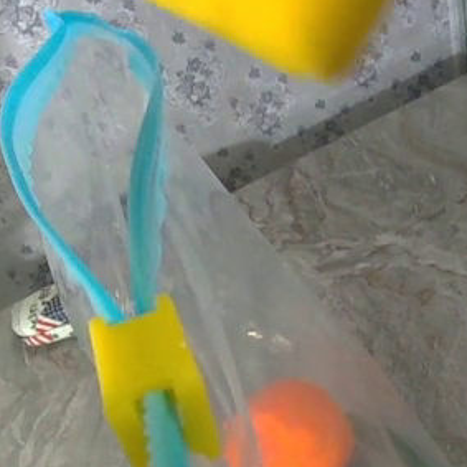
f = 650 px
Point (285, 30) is 332 millimeters above the table.
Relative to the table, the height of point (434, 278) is 0 millimeters.
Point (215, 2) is 334 millimeters above the table.
